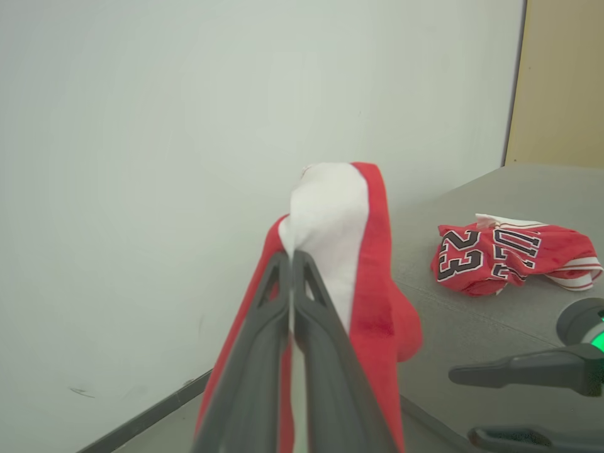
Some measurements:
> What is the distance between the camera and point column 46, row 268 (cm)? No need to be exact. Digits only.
49
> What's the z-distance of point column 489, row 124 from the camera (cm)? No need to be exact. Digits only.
150
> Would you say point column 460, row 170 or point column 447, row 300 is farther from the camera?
point column 460, row 170
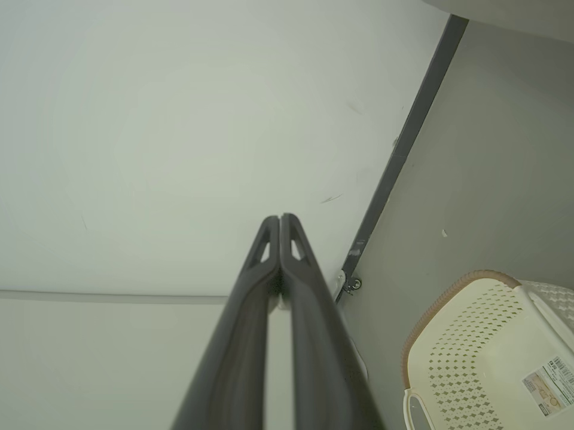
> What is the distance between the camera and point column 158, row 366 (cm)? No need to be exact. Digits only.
81
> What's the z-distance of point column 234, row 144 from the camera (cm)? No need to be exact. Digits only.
68
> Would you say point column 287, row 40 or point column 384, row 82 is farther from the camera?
point column 384, row 82
